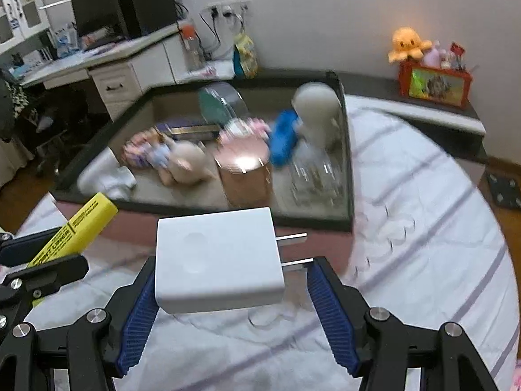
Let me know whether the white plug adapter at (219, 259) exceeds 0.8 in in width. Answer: yes
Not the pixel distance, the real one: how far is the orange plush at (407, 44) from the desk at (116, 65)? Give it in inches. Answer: 49 in
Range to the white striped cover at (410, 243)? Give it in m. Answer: 0.19 m
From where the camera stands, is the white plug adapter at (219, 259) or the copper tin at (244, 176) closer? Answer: the white plug adapter
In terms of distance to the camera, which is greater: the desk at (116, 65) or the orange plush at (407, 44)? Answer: the desk
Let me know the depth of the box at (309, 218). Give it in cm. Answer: 16 cm
